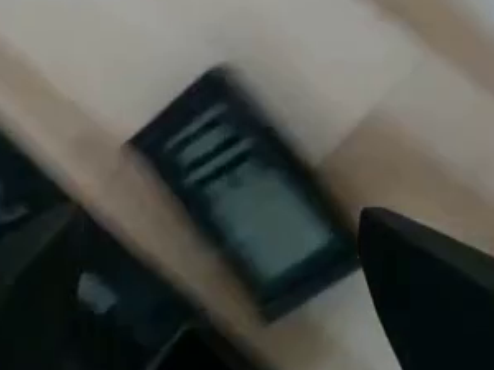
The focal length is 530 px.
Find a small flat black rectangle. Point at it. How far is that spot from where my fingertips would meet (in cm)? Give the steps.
Where the fingertips would meet: pixel (224, 226), depth ≈ 10.9 cm
Small flat black rectangle: pixel (247, 208), depth ≈ 14.2 cm
Forward = object depth - fingertip depth = 14.2 - 10.9 = 3.3 cm
Right of the fingertips ≈ 0.9 cm
Down from the fingertips ≈ 0.1 cm
Distance = sqrt(forward^2 + right^2 + down^2) = sqrt(3.3^2 + 0.9^2 + 0.1^2) = 3.4 cm
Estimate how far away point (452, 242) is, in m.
0.085
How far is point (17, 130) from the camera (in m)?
0.176
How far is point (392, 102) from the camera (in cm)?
13.5
